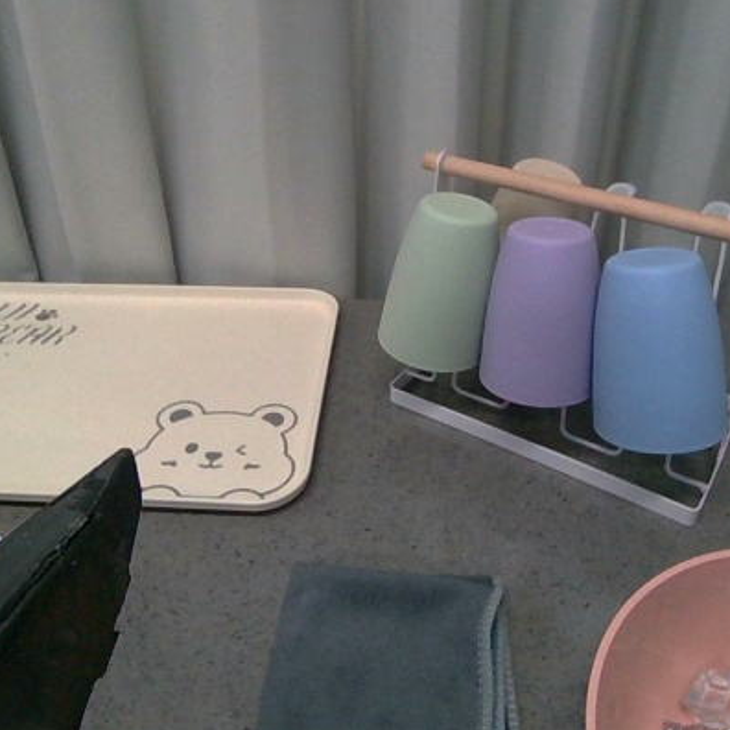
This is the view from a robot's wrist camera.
1. How far do I need to slide sideways to line up with the pink bowl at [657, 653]? Reply in plain English.
The sideways correction needed to align the end effector with the pink bowl is 113 mm to the right.
2. Would the cup rack at [670, 487] remain out ahead of the end effector after it moves 110 mm forward? Write 1 for yes and 0 for no.
1
3. Camera view: the cup rack at [670, 487] left or right of the gripper? Reply in plain English.
Measured against the claw, the cup rack at [670, 487] lies right.
4. vertical offset, wrist-cam image, gripper line to the cup rack at [670, 487]
Reply in plain English.
The gripper-frame vertical offset from the gripper line to the cup rack at [670, 487] comes out to 266 mm down.
5. If the gripper were to line up with the green cup, would it shift left or right? Reply in plain English.
To grasp the green cup, the jaws have to slide right.
6. What's the forward offset of the pink bowl from the fingertips along the tool axis? Reply in plain English.
The remaining forward travel before the fingers are even with the pink bowl is 115 mm.
